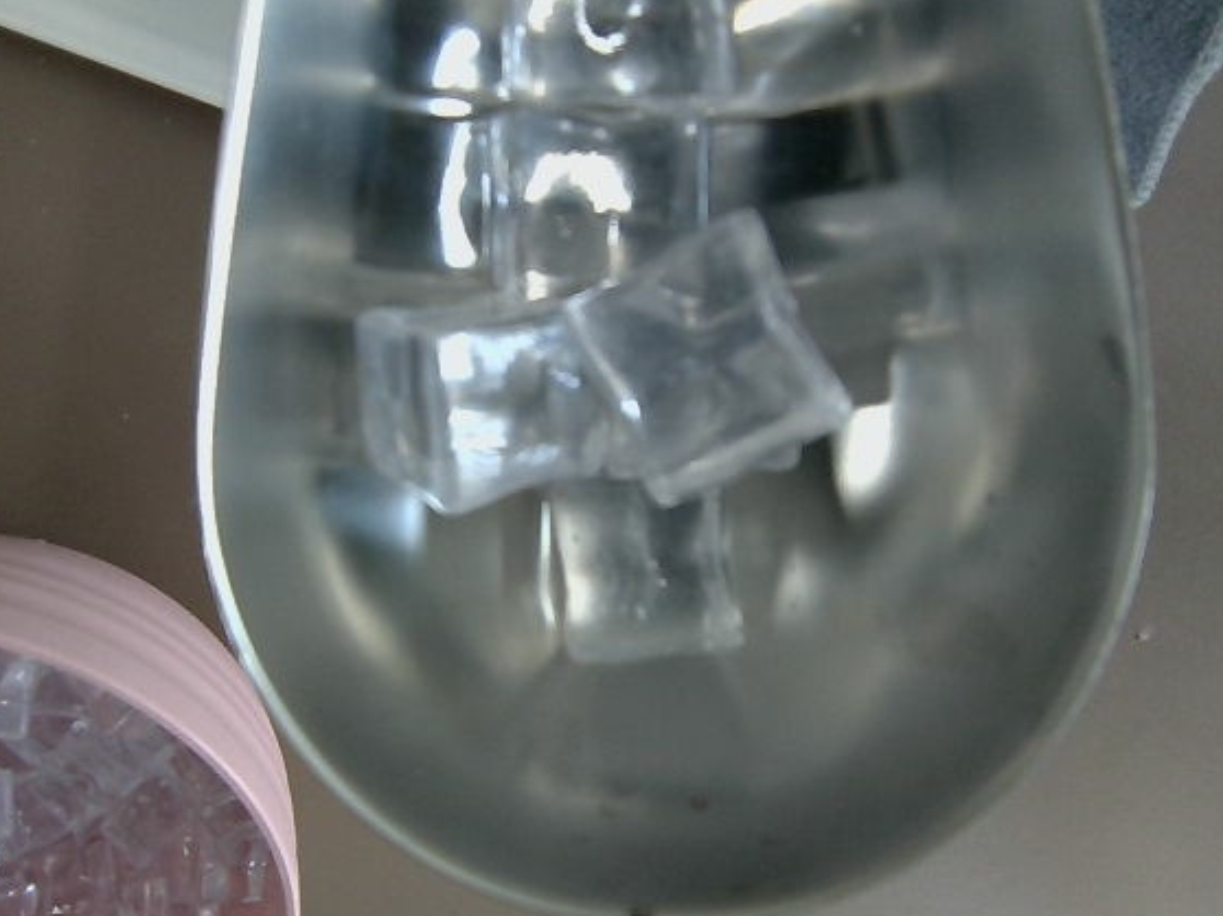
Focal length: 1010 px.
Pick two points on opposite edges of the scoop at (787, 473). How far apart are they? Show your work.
Physical size ≈ 17.4 cm
Opposite edges: (200, 473), (1149, 473)
Apparent size = 1149 − 200 = 949 px
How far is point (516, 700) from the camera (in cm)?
16.6
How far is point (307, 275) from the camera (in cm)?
17.4
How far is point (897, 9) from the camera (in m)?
0.189
